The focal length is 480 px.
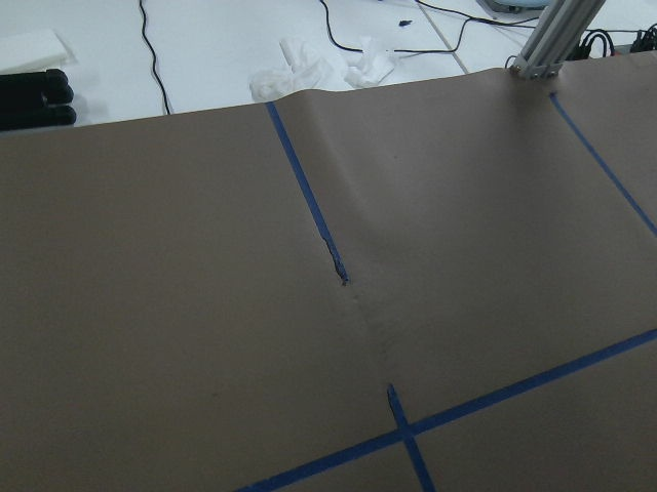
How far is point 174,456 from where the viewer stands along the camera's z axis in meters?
0.358

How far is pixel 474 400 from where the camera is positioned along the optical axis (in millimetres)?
423

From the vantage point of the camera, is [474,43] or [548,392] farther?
[474,43]

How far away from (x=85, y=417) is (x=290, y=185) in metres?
0.281

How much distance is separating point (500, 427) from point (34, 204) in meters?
0.465

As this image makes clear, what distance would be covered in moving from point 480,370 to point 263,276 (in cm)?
21.8

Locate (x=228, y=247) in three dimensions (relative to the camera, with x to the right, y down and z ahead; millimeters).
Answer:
(-96, -1, 454)

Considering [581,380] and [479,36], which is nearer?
[581,380]

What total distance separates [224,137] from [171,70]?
26.2cm

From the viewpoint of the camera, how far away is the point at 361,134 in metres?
0.557

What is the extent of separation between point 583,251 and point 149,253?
17.97 inches

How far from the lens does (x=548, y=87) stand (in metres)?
0.661

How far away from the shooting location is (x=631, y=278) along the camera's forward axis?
524 millimetres

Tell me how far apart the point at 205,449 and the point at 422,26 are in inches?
30.94

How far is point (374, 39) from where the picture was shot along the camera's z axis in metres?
0.816

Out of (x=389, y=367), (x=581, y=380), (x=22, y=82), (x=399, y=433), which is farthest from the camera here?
(x=22, y=82)

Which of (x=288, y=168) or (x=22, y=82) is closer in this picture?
(x=288, y=168)

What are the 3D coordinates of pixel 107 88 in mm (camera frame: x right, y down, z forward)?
(-310, -224, 666)

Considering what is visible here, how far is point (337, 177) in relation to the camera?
52.0cm

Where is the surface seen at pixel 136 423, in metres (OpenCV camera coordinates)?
(-0.147, 0.134, 0.364)

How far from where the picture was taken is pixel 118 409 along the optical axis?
36.7 centimetres

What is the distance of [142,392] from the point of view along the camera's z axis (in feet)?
1.235

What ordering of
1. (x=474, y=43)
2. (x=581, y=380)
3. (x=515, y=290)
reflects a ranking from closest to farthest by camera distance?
1. (x=581, y=380)
2. (x=515, y=290)
3. (x=474, y=43)
